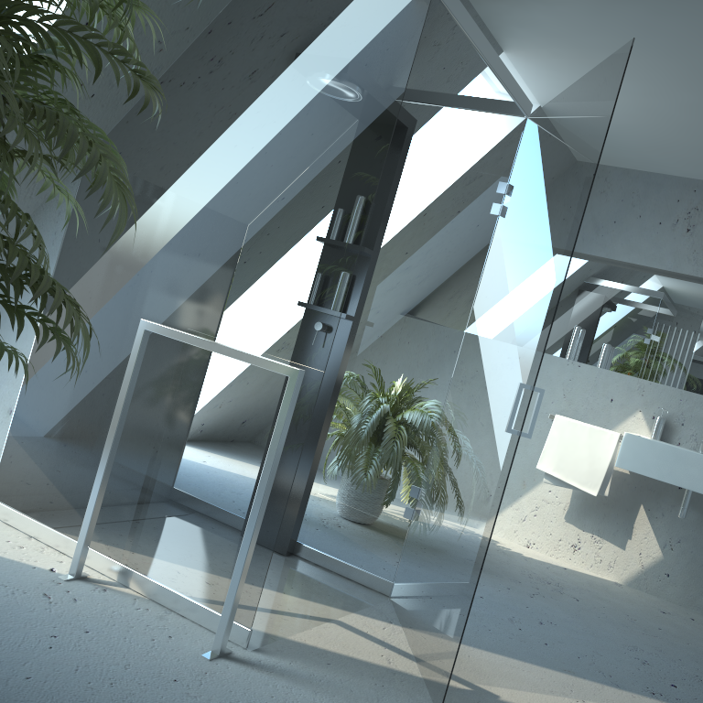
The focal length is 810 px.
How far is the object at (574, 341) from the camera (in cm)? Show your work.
Edge pixels: (582, 327), (568, 359)
True size ≈ 22.8 cm
Size in pixels = √((582 - 568)² + (359 - 327)²) = 35 px
Depth = focal length · true size / size in pixels = 810 · 22.8 / 35 = 527.7 cm
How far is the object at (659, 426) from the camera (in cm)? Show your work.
Edge pixels: (663, 409), (654, 440)
True size ≈ 19.4 cm
Size in pixels = √((663 - 654)² + (440 - 409)²) = 32 px
Depth = focal length · true size / size in pixels = 810 · 19.4 / 32 = 491.1 cm
